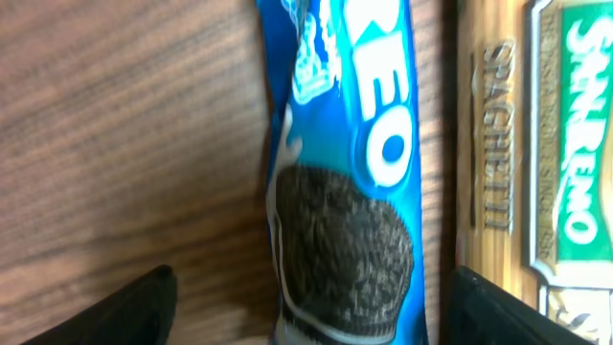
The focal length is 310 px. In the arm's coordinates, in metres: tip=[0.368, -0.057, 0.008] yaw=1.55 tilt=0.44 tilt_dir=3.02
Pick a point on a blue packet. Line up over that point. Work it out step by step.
Blue packet: at (343, 193)
Going straight down, the gripper lands at: (304, 283)
Offset right in the image ≈ 0.007 m
Offset up in the image ≈ 0.030 m
Image right, in the arm's axes = (cos(yaw), sin(yaw)) = (cos(1.55), sin(1.55)) = (0.021, 1.000)
Image up, in the arm's axes = (-sin(yaw), cos(yaw)) = (-1.000, 0.021)
Move = offset right × image right + offset up × image up = 0.007 × (0.021, 1.000) + 0.030 × (-1.000, 0.021) = (-0.030, 0.008) m
Goal = tip + move = (0.368, -0.057) + (-0.030, 0.008) = (0.338, -0.049) m
Length of the move = √((-0.030)² + 0.008²) = 0.031 m
Lined up before the move (within 0.02 m)? 0.031 ≥ 0.02, so no
